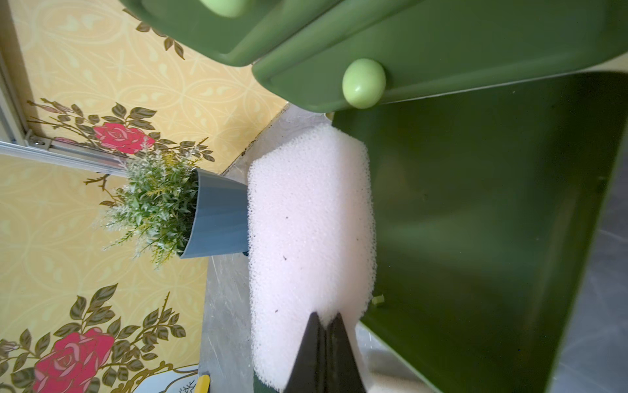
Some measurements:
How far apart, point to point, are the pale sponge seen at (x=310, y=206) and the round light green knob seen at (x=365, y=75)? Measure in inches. Roughly 2.6 in in a straight line.
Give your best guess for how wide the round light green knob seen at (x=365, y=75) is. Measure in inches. Probably around 0.9 in.
